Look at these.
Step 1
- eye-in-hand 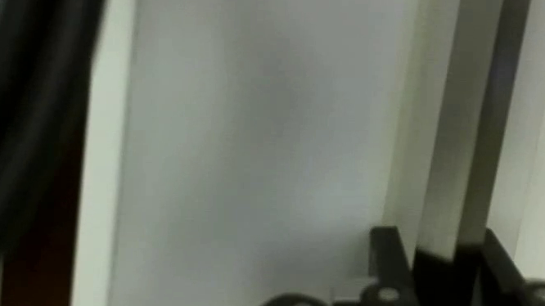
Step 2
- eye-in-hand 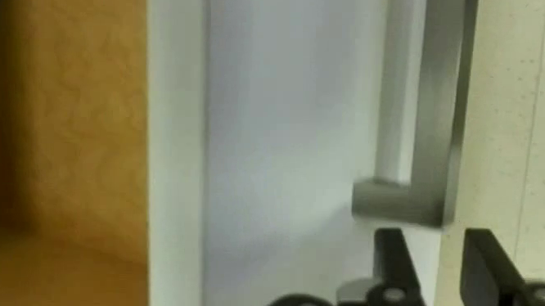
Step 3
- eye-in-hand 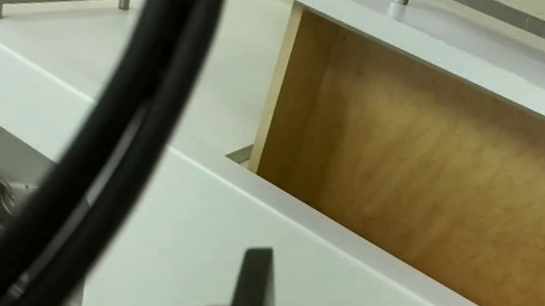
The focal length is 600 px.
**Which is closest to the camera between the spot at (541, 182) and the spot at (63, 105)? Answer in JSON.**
{"answer": "spot at (541, 182)"}

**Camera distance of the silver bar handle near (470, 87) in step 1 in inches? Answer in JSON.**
{"answer_in": 6}

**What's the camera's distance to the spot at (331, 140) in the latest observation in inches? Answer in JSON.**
{"answer_in": 27}

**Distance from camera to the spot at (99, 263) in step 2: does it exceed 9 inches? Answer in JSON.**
{"answer": true}

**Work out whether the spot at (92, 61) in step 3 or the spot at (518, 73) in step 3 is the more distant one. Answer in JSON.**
{"answer": "spot at (92, 61) in step 3"}

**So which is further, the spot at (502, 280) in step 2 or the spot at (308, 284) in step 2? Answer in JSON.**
{"answer": "spot at (308, 284) in step 2"}

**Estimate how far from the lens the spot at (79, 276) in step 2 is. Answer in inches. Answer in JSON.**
{"answer_in": 13}

